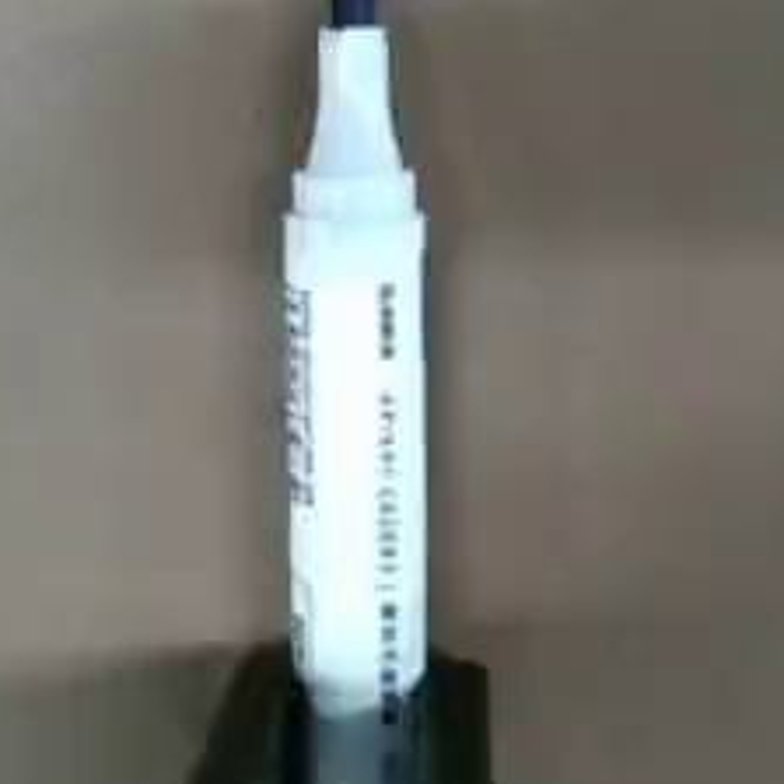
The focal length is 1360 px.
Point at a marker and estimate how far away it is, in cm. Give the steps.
Position in the image: (355, 225)
Endpoints: (292, 537), (425, 537)
Span in pixels = 425 - 292 = 133 px
Actual span ≈ 1.4 cm
Distance = focal length × actual span / span in pixels = 1360 × 1.4 / 133 = 14.3 cm
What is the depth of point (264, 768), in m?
0.128
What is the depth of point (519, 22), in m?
0.144
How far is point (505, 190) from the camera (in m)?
0.147
